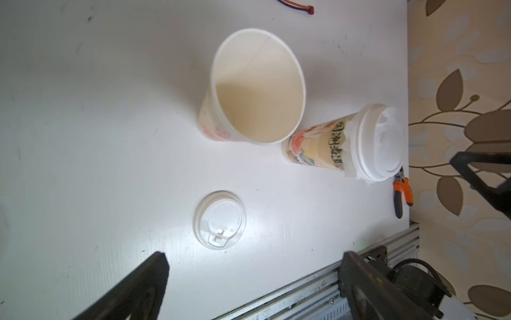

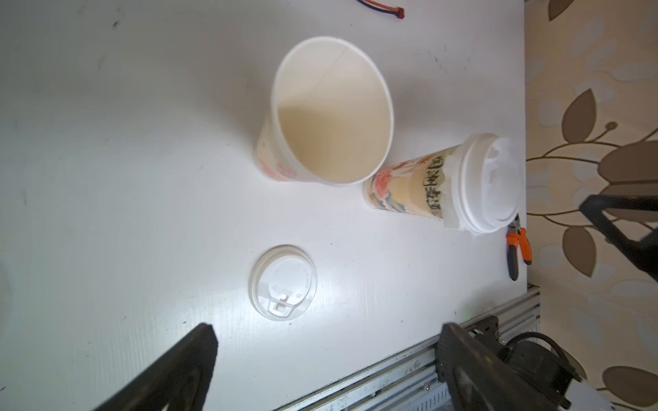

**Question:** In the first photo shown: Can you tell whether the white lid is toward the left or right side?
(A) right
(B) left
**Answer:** (A)

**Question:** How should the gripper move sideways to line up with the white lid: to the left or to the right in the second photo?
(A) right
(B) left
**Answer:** (A)

